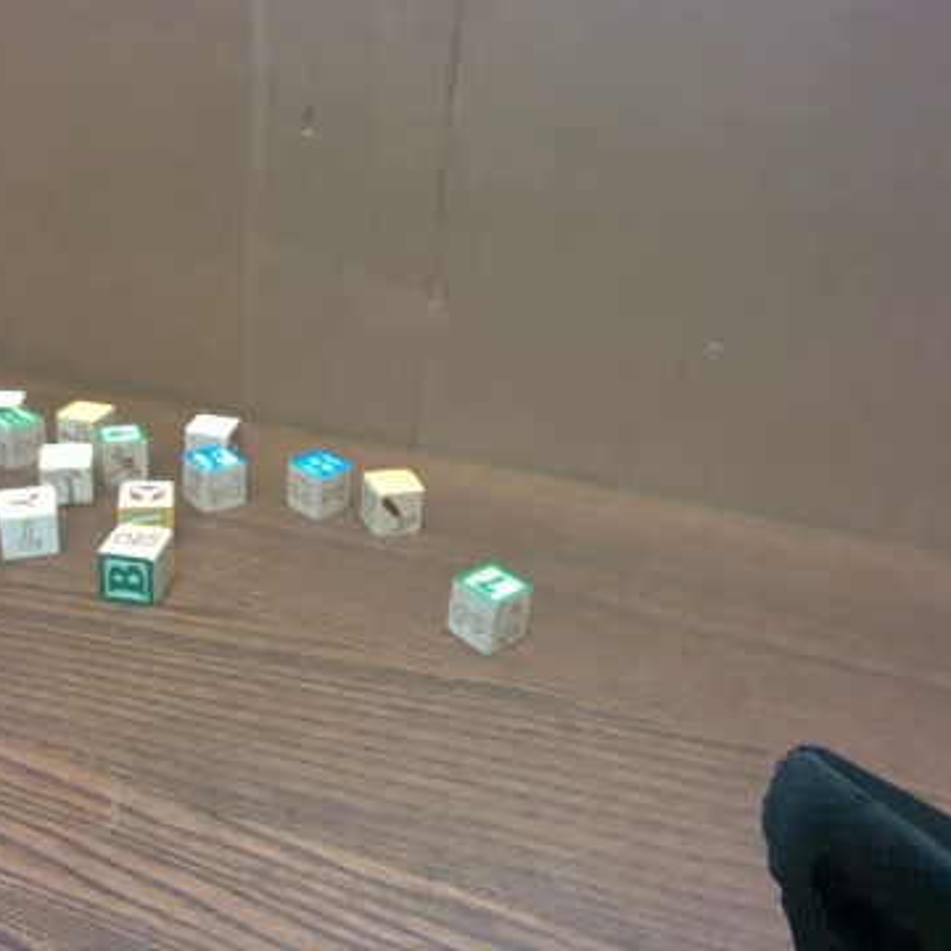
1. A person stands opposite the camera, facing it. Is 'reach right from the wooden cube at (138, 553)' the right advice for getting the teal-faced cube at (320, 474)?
no
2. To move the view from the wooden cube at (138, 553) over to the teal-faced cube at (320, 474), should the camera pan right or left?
right
